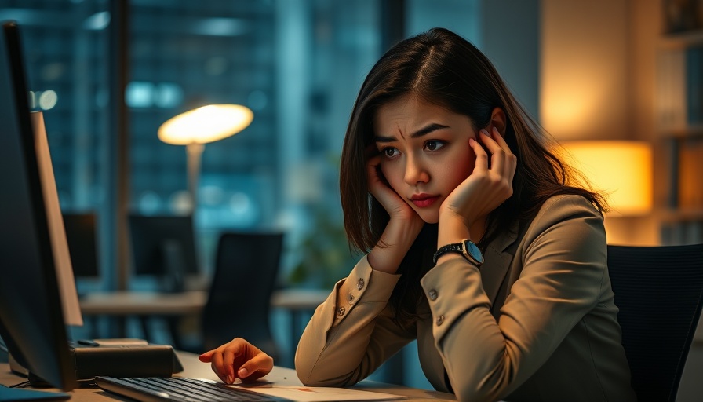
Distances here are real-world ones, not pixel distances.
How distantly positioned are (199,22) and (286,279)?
5.18 feet

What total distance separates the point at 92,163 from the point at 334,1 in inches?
68.5

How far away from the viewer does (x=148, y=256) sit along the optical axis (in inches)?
172

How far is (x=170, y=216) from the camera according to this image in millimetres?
4434

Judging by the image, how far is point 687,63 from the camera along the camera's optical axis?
4105mm

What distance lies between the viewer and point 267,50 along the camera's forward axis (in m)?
5.08

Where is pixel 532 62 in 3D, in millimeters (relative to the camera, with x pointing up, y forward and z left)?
(723, 4477, -944)

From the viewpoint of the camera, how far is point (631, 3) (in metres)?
4.57

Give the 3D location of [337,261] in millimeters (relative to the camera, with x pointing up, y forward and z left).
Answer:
(-357, 5105, 82)

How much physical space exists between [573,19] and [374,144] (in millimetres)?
3160

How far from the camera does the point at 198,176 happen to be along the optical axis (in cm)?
488

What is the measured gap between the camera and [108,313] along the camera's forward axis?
13.0 ft

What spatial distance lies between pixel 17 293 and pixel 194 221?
379cm

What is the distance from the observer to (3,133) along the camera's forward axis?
0.94 m

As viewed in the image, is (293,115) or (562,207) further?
(293,115)

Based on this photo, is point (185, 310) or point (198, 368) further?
point (185, 310)

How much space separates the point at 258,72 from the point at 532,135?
3.67 metres

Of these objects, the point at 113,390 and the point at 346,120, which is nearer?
the point at 113,390

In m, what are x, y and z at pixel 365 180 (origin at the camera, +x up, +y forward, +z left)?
(0.04, 1.58, -0.03)

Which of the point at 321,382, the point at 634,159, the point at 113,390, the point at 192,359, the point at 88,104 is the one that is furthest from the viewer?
the point at 88,104

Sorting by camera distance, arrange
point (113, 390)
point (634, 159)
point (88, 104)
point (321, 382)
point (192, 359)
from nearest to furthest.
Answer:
point (113, 390)
point (321, 382)
point (192, 359)
point (634, 159)
point (88, 104)

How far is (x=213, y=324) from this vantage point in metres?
3.88

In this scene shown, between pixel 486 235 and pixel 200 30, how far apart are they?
3.81m
